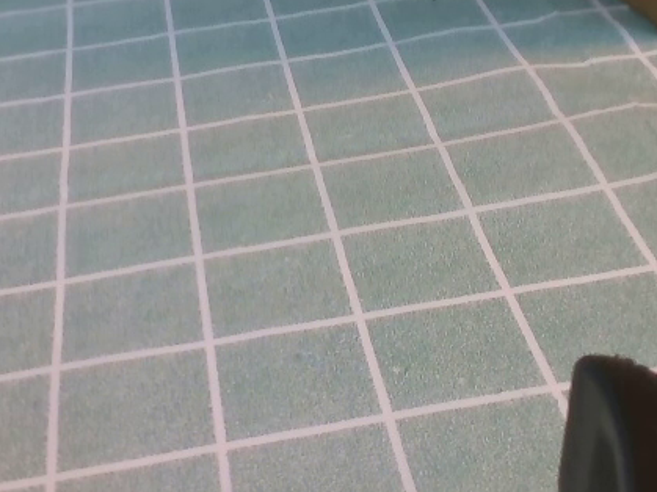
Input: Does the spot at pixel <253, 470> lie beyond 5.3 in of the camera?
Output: Yes
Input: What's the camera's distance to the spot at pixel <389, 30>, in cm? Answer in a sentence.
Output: The spot at pixel <389, 30> has a depth from the camera of 40.7 cm.
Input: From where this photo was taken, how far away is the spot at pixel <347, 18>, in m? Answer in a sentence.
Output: Measured from the camera, the spot at pixel <347, 18> is 0.417 m away.
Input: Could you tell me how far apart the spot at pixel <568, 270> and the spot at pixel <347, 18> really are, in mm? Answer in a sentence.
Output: distance from the spot at pixel <568, 270> to the spot at pixel <347, 18> is roughly 174 mm
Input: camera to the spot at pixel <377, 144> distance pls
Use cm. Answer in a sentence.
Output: The spot at pixel <377, 144> lies at roughly 34.9 cm from the camera.
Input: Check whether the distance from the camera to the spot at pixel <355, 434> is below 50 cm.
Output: Yes
